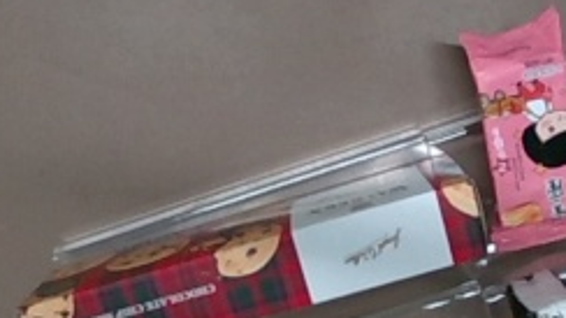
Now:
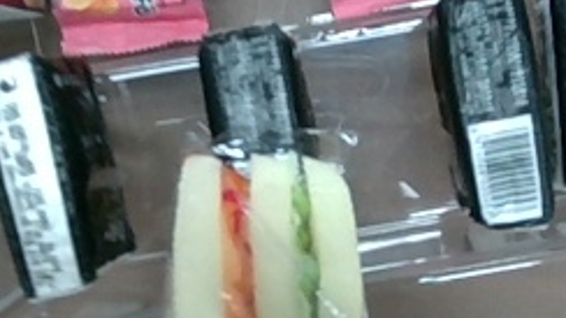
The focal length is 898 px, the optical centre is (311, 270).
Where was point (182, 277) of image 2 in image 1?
out of view
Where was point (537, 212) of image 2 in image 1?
out of view
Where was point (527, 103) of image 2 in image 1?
out of view
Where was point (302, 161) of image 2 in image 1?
out of view
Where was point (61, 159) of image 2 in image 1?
out of view
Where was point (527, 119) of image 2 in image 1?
out of view
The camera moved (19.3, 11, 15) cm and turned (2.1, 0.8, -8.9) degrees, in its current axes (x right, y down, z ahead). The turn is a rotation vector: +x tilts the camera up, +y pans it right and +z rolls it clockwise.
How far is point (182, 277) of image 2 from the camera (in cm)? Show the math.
Match in image 1: out of view, so can't triangulate
Depth ≈ 23.2 cm
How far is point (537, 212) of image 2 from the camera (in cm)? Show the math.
Match in image 1: out of view, so can't triangulate
Depth ≈ 27.3 cm
